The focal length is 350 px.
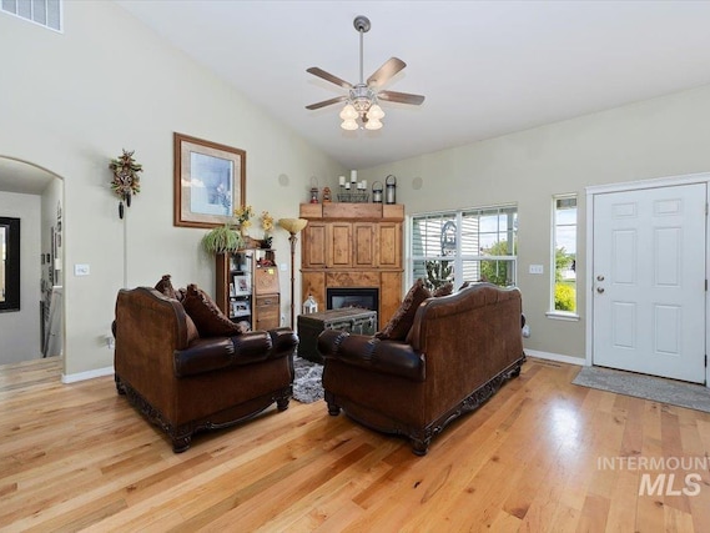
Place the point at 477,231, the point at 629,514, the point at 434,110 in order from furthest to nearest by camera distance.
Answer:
the point at 477,231
the point at 434,110
the point at 629,514

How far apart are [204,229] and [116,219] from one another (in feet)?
3.29

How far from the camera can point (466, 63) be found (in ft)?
12.0

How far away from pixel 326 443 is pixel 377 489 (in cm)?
57

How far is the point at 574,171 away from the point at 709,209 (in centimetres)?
129

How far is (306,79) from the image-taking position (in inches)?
170

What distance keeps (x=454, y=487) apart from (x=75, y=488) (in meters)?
2.11

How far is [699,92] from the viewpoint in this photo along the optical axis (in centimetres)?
355

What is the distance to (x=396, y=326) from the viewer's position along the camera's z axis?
2.44 meters

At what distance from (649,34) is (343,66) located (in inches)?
112

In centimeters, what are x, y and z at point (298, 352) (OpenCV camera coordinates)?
(-69, 105, 424)

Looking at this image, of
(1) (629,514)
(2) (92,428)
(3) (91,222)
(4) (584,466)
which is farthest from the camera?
(3) (91,222)

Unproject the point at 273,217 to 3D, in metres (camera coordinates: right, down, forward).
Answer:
(-1.28, -0.77, 5.46)

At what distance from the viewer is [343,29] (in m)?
3.46

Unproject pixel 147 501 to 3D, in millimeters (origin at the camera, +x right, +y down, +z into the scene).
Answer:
(-1086, 1228, 1809)

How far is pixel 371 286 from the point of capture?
5788mm

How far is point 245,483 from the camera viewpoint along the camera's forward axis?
1.96m

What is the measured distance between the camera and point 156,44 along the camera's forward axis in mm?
4121

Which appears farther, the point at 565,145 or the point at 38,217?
the point at 38,217

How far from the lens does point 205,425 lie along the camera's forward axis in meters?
2.38

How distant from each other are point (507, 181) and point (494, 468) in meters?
3.81

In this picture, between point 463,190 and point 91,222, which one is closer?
point 91,222

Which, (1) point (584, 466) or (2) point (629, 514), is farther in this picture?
(1) point (584, 466)
